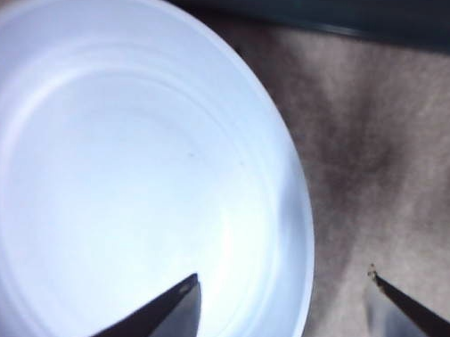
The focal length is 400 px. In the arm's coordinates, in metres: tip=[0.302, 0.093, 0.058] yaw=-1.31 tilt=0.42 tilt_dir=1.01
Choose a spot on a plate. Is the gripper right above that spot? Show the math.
Plate: pixel (148, 169)
Where the gripper would land: (305, 282)
Error right in the picture ≈ -0.078 m
Error up in the picture ≈ 0.041 m
Picture right, in the arm's axes = (cos(yaw), sin(yaw)) = (cos(-1.31), sin(-1.31)) = (0.258, -0.966)
Picture up, in the arm's axes = (-sin(yaw), cos(yaw)) = (0.966, 0.258)
Move = error right * picture right + error up * picture up = -0.078 * (0.258, -0.966) + 0.041 * (0.966, 0.258) = (0.019, 0.086) m
Target = tip + move = (0.302, 0.093) + (0.019, 0.086) = (0.321, 0.179) m
Distance to move = sqrt(0.019^2 + 0.086^2) = 0.088 m
Lined up (within 0.02 m)? 0.088 >= 0.02, so no
